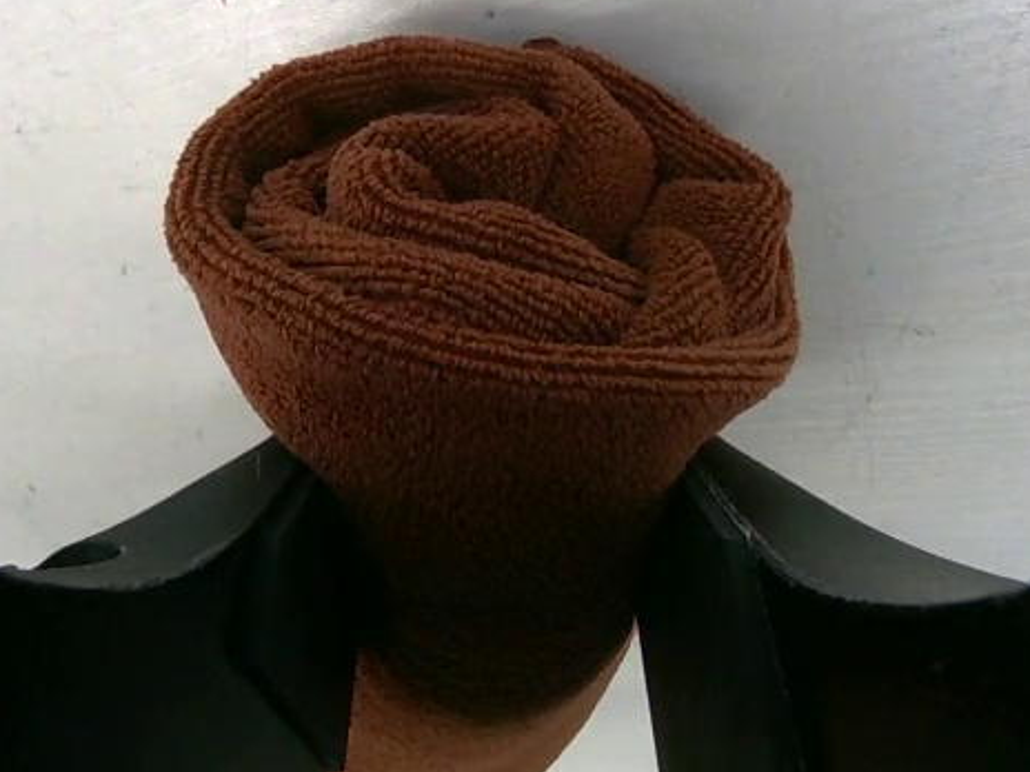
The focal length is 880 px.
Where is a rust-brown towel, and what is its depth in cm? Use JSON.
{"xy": [487, 276], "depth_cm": 9.5}
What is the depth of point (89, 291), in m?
0.189
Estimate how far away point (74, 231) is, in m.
0.180
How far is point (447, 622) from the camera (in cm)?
11.3
